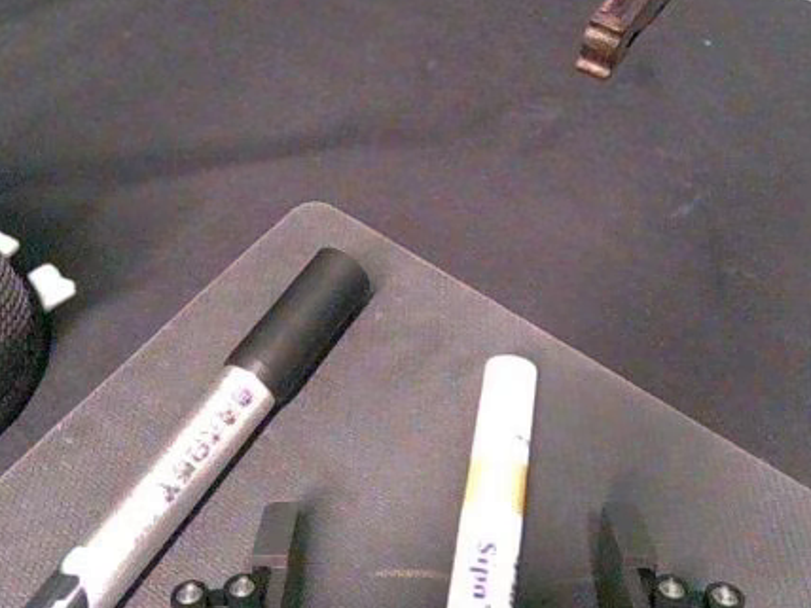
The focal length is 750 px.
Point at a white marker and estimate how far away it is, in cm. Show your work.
Pixel: (484, 500)
Endpoints: (461, 514), (523, 521)
Size in the image = √((523 − 461)² + (521 − 514)²) = 62 px
True size ≈ 1.5 cm
Distance = focal length × true size ÷ size in the image = 750 × 1.5 ÷ 62 = 18.1 cm
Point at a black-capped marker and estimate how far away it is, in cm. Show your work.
Pixel: (177, 478)
Endpoints: (151, 467), (197, 506)
Size in the image = √((197 − 151)² + (506 − 467)²) = 60 px
True size ≈ 1.5 cm
Distance = focal length × true size ÷ size in the image = 750 × 1.5 ÷ 60 = 18.8 cm
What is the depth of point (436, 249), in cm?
24.2
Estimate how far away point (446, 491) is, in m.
0.195
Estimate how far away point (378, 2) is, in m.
0.318
